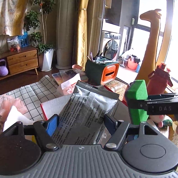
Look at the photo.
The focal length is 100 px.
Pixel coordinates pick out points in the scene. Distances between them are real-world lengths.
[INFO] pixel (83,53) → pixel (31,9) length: 122 cm.
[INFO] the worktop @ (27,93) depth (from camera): 49 cm.
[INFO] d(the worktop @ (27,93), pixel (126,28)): 269 cm.
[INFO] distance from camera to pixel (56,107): 36 cm.
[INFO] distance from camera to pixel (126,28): 221 cm.
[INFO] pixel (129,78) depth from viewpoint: 210 cm.
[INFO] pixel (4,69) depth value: 112 cm.
